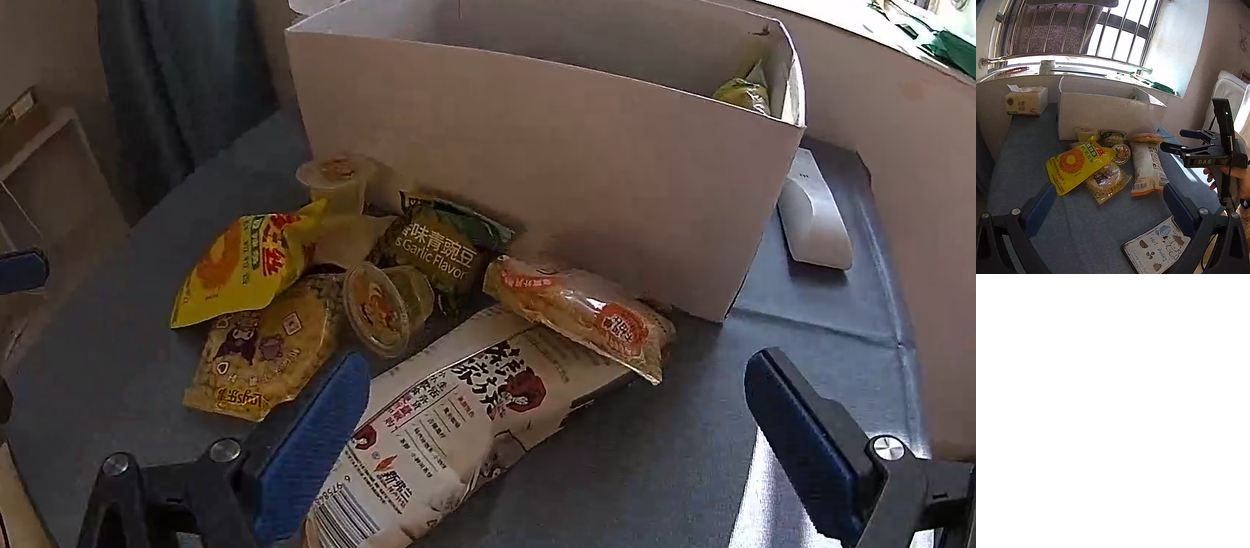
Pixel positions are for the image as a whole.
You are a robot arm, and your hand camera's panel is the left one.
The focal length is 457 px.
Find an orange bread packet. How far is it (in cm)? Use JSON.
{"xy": [584, 311], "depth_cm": 15.4}
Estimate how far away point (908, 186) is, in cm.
38.9
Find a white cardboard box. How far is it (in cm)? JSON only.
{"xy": [547, 156], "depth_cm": 20.7}
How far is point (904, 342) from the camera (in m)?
0.217
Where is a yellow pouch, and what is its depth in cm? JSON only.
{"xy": [240, 263], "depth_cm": 19.8}
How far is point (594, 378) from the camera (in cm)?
16.9
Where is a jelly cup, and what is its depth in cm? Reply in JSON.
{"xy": [388, 307], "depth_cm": 19.2}
